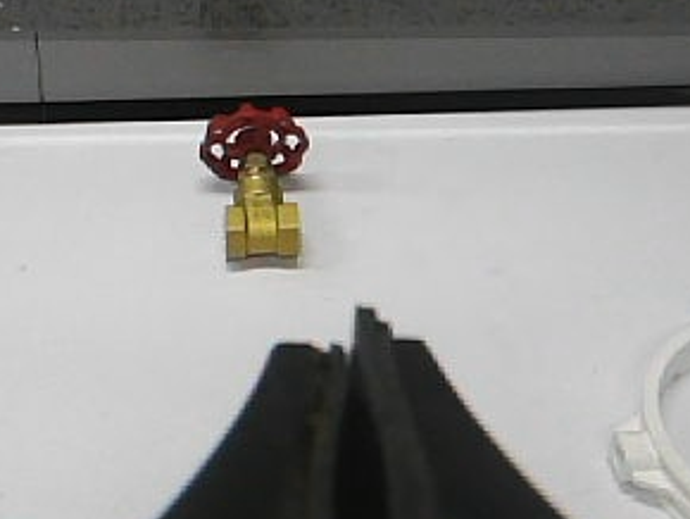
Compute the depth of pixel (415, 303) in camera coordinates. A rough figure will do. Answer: 51 centimeters
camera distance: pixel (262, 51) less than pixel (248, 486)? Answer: No
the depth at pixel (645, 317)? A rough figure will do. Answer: 51 centimeters
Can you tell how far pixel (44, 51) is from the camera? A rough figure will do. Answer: 58 centimeters
